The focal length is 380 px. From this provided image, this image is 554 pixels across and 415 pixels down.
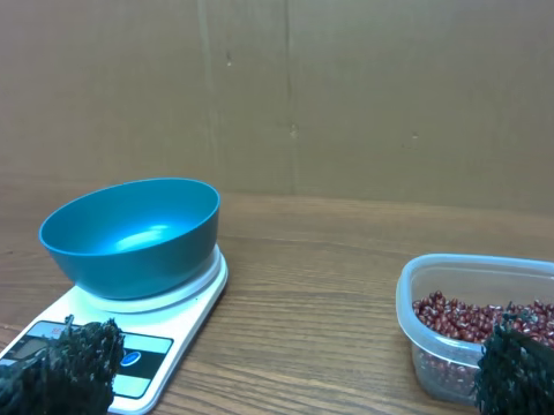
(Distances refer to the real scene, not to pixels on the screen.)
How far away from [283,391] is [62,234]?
263mm

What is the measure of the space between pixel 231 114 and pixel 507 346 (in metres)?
0.589

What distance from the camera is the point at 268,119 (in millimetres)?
610

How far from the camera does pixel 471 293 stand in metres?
0.325

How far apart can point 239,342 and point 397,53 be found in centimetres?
42.7

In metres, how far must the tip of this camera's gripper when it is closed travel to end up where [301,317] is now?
0.290

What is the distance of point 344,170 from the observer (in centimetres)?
60.6

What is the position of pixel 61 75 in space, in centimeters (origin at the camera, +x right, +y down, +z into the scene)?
(-38.4, -23.7, 69.6)

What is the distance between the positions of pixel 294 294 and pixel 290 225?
16.2 cm

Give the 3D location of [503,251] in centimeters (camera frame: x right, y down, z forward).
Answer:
(28.7, 5.6, 45.3)

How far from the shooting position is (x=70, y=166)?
782mm

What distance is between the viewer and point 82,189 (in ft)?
2.427

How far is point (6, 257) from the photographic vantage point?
521 millimetres

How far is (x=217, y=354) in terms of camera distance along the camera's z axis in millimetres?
340

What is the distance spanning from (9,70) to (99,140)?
20.4 cm

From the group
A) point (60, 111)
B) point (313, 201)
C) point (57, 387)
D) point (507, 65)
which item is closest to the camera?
point (57, 387)

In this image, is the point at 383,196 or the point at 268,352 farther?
the point at 383,196

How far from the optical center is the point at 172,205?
0.456 m

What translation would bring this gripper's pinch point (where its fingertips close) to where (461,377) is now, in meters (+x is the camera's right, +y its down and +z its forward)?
(0.119, 0.082, 0.152)

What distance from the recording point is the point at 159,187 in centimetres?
45.5

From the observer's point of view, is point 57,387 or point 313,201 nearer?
point 57,387

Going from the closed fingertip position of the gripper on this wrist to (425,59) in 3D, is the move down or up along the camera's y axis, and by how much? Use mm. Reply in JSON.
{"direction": "up", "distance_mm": 240}

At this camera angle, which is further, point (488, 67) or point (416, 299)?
point (488, 67)

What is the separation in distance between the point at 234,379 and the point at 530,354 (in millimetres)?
277

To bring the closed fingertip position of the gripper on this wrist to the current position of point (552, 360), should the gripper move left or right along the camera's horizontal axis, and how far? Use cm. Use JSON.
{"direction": "right", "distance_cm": 4.8}

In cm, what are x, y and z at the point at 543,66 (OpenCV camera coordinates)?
(34.7, -18.5, 46.0)

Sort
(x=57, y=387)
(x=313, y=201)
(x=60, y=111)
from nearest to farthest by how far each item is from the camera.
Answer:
(x=57, y=387) → (x=313, y=201) → (x=60, y=111)
